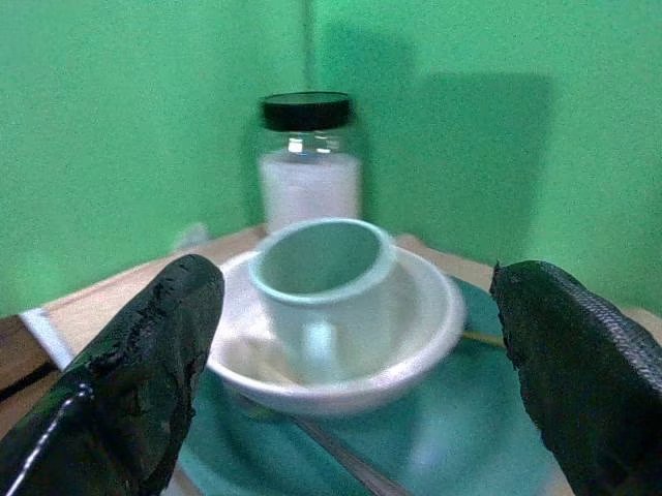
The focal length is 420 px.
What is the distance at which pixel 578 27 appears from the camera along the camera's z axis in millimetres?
295

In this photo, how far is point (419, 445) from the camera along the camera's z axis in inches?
8.44

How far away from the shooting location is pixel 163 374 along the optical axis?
68mm

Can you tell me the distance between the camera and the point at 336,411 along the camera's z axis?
195 mm

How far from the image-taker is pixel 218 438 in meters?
0.22

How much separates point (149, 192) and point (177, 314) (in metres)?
0.36

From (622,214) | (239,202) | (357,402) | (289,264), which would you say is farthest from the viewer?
(239,202)

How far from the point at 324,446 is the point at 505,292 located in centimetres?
15.3

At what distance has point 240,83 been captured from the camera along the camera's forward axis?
43.2 cm

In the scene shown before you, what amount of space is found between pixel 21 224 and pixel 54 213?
2.5cm

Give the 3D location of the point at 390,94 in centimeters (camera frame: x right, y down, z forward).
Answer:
(6.0, -15.0, 41.7)

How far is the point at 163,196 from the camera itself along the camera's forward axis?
411mm

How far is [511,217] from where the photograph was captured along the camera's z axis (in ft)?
1.22

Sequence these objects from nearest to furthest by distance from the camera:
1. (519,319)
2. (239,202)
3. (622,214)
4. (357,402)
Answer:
(519,319) → (357,402) → (622,214) → (239,202)

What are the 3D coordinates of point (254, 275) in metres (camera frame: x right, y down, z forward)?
(-0.042, 0.017, 0.232)

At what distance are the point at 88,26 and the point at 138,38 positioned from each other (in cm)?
3.8

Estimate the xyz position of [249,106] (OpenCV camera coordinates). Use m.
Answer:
(-0.086, -0.146, 0.444)

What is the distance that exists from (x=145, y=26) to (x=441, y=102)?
273mm

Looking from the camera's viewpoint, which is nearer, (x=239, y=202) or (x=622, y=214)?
(x=622, y=214)

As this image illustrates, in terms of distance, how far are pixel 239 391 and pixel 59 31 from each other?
32.3cm

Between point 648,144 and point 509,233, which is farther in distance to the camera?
point 509,233

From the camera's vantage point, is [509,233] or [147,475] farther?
[509,233]

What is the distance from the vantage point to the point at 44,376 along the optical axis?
30.2 cm
